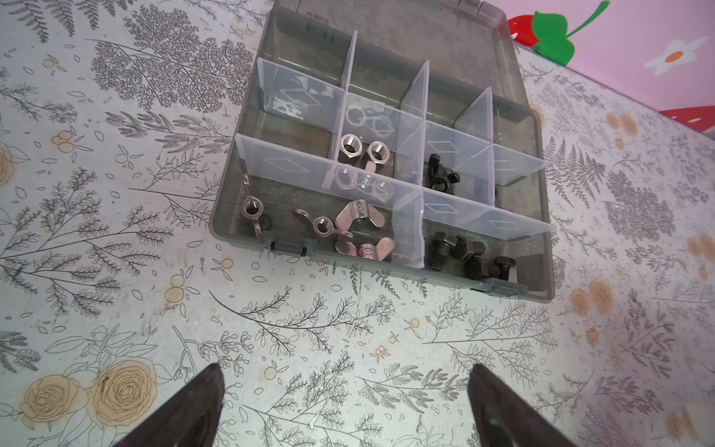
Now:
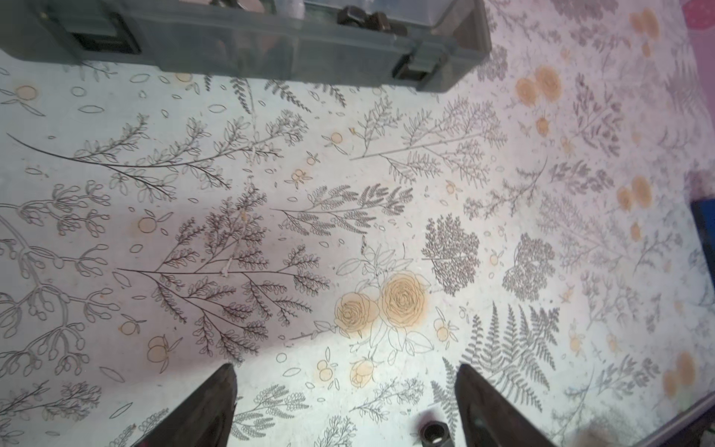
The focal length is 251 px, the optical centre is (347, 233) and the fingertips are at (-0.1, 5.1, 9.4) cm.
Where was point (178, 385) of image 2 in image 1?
out of view
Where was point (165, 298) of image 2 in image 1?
[267, 438]
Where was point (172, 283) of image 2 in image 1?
[274, 425]
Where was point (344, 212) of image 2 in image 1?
[409, 390]
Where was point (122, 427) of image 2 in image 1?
out of view
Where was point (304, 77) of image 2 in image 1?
[400, 275]
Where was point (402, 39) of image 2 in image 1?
[482, 284]
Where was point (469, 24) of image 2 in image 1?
[538, 264]
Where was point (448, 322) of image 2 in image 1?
out of view
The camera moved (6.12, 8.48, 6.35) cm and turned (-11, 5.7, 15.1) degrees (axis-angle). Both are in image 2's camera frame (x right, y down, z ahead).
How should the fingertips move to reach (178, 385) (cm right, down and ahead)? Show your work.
Same point in image 1: out of view, so can't triangulate
Estimated depth ≈ 14.4 cm
Right of the camera ≈ -9.7 cm
Down from the camera ≈ 8.1 cm
From the fingertips = (right, down, depth) - fingertips = (-9.7, 8.1, 14.4) - (-0.1, 5.1, 9.4) = (-9.6, 3.0, 5.0) cm
Between the fingers? no
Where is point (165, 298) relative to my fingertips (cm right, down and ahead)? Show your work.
Same point in image 1: (267, 438)
Lens distortion: small
Corrected for the turn = (267, 438) rotated by (11, -5.7, -15.1) degrees = (296, 387)
Shift in x = 296 - 165 = 131 px
Pixels from centre = 296 - 347 = -51 px
Depth = (focal length × move right - pixels from centre × move ahead) / shift = (251 × 6.12 - (-51) × 6.35) / 131 = (1536.12 - (-323.85)) / 131 = 1859.97 / 131 = 14.2 cm
Right of the camera ≈ -10.3 cm
Down from the camera ≈ 3.4 cm
From the fingertips = (right, down, depth) - fingertips = (-10.3, 3.4, 14.2) - (-0.1, 5.1, 9.4) = (-10.2, -1.7, 4.8) cm
Between the fingers? no
